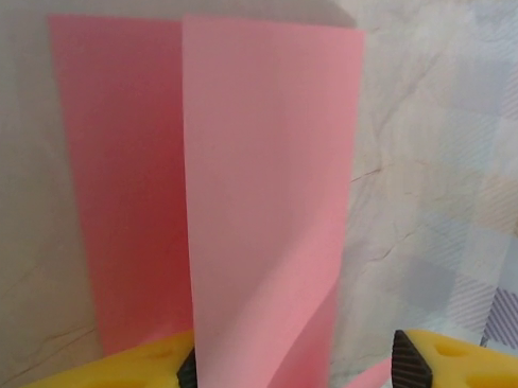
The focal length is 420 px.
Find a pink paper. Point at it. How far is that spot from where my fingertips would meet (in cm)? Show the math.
Where the fingertips would meet: pixel (304, 350), depth: about 9.3 cm
Pink paper: pixel (119, 65), depth: about 7.7 cm
Ahead = object depth - fingertip depth = 7.7 - 9.3 = -1.6 cm
Right of the fingertips: about -3.4 cm
Down from the fingertips: about -5.9 cm
Distance = sqrt(ahead^2 + right^2 + down^2) = sqrt((-1.6)^2 + (-3.4)^2 + (-5.9)^2) = 7.0 cm
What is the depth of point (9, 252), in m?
0.070
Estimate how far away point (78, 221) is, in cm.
7.8
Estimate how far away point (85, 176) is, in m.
0.077
